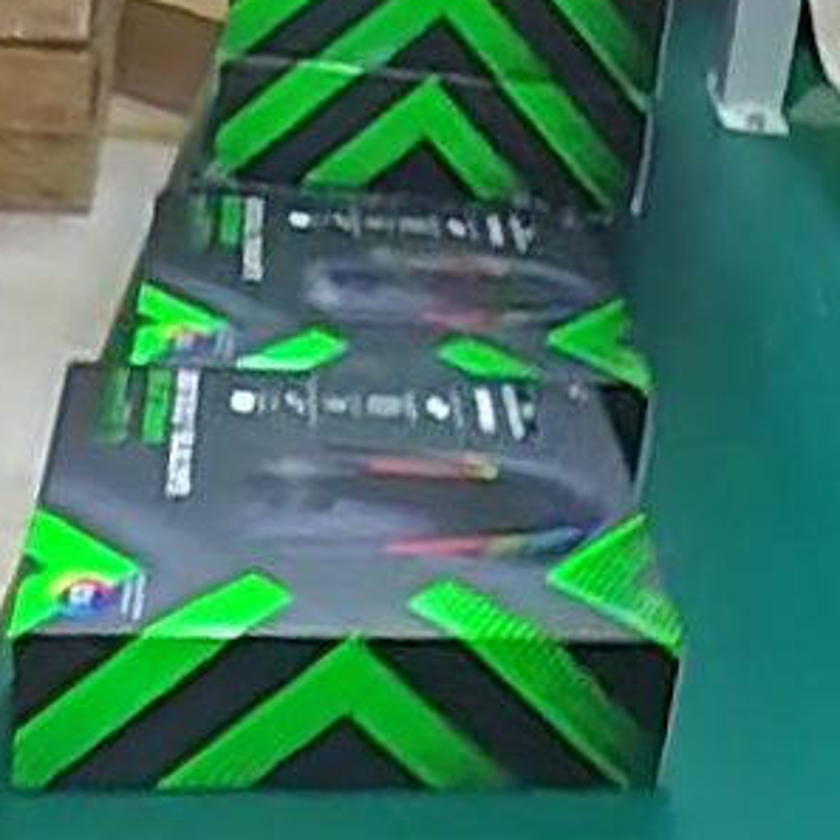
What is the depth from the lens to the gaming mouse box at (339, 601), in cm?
56.3
